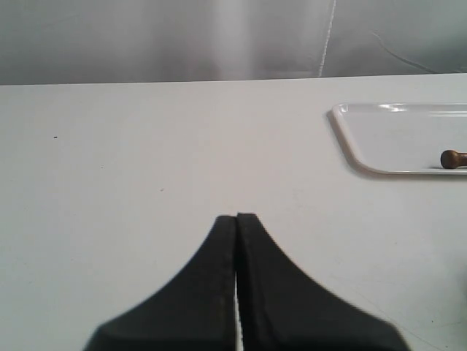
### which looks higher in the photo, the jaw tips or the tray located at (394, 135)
the tray located at (394, 135)

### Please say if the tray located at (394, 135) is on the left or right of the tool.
right

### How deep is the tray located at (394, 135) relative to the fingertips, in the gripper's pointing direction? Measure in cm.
37.0 centimeters

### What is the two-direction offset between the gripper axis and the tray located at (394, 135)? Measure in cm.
right: 21.8 centimeters / down: 7.0 centimeters

